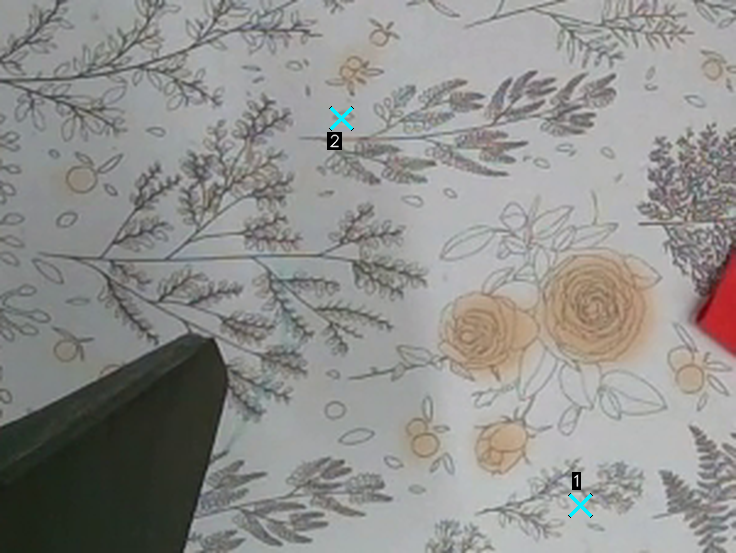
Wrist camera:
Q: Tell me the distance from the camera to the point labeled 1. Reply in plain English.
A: 12.8in or so.
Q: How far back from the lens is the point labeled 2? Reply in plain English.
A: Depth: 12.9in.
